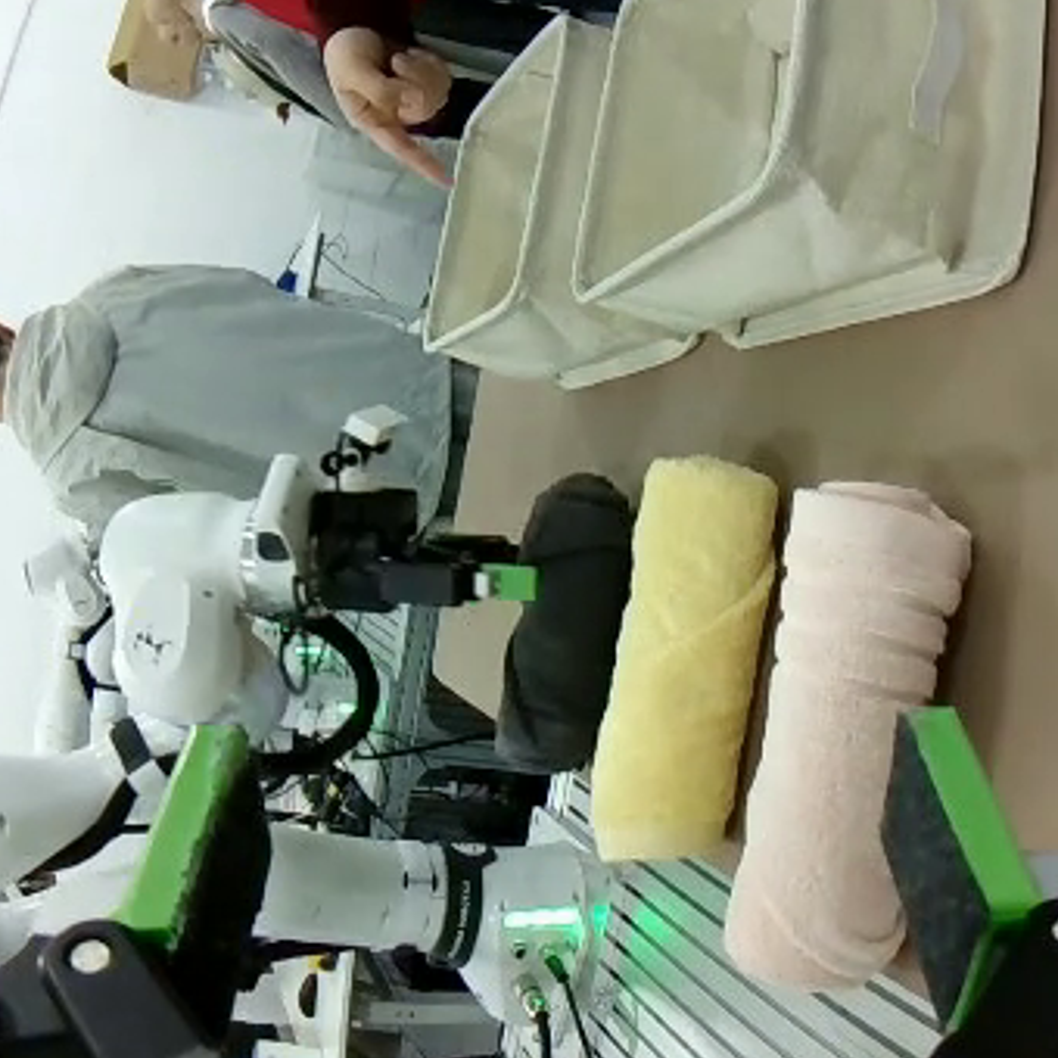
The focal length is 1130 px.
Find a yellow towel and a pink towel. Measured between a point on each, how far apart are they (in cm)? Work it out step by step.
Yellow towel: pixel (689, 658), depth: about 58.7 cm
Pink towel: pixel (875, 564), depth: about 44.8 cm
Difference in the image plane: about 9.1 cm
Depth difference = 58.7 - 44.8 = 13.9 cm
Distance = sqrt(difference in the image plane^2 + depth difference^2) = sqrt(9.1^2 + 13.9^2) = 16.6 cm
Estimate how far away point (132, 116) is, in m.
4.655
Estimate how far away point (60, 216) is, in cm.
453.3
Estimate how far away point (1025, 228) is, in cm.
46.9
